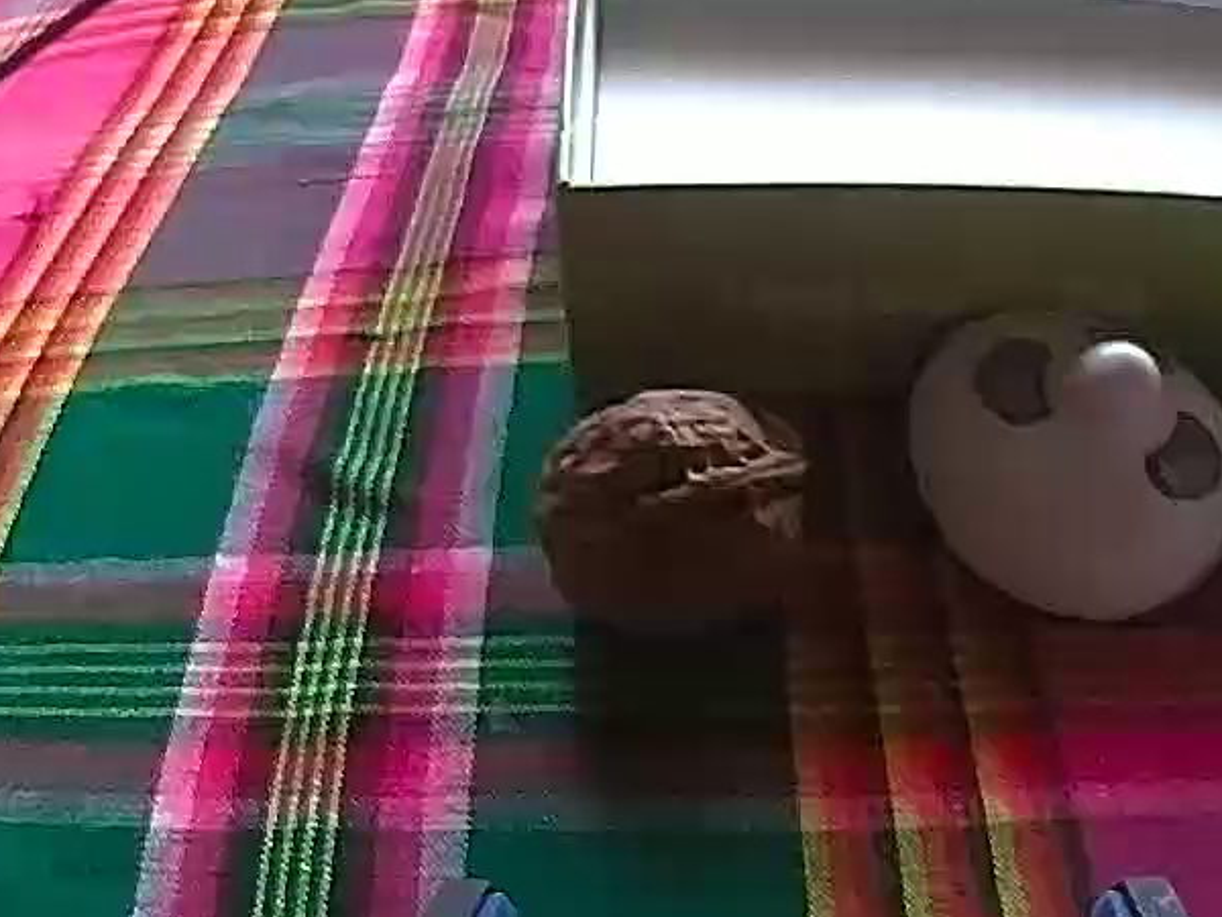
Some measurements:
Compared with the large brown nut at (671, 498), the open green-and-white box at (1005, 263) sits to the right in the photo.
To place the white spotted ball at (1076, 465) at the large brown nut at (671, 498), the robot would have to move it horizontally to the left in the image.
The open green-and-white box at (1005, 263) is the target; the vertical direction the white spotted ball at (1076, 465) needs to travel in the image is up.
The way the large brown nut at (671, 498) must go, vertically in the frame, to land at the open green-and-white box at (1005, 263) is up.
